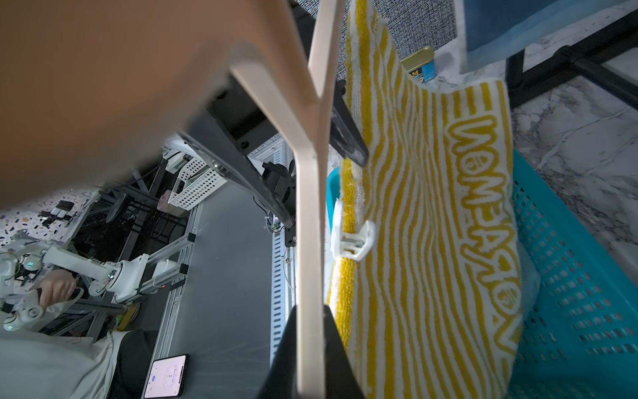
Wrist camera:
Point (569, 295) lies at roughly 9.4 inches from the camera.
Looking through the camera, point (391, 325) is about 6.1 inches away.
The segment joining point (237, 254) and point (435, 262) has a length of 21.8 inches.
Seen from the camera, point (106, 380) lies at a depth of 28.7 inches.
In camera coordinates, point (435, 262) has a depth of 8.6 inches.
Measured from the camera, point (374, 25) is 7.5 inches away.
